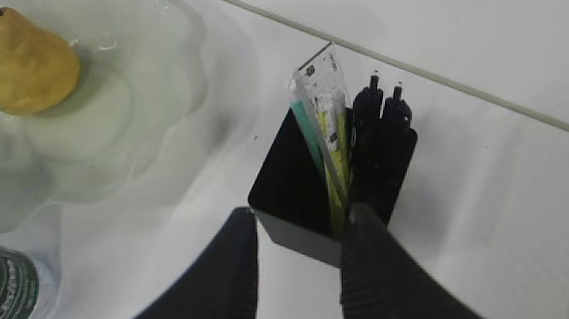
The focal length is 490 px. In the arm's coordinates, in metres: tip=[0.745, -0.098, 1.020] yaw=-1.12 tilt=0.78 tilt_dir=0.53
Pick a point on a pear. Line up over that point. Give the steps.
Pear: at (27, 66)
Going straight down, the gripper lands at: (319, 270)
Error right in the image ~ -0.214 m
Error up in the image ~ 0.150 m
Image right, in the arm's axes = (cos(yaw), sin(yaw)) = (cos(-1.12), sin(-1.12)) = (0.436, -0.900)
Image up, in the arm's axes = (-sin(yaw), cos(yaw)) = (0.900, 0.436)
Move = error right * image right + error up * image up = -0.214 * (0.436, -0.900) + 0.150 * (0.900, 0.436) = (0.042, 0.258) m
Target = tip + move = (0.745, -0.098) + (0.042, 0.258) = (0.787, 0.160) m
Length of the move = sqrt(0.042**2 + 0.258**2) = 0.261 m
Lined up before the move (within 0.02 m)? 0.261 >= 0.02, so no
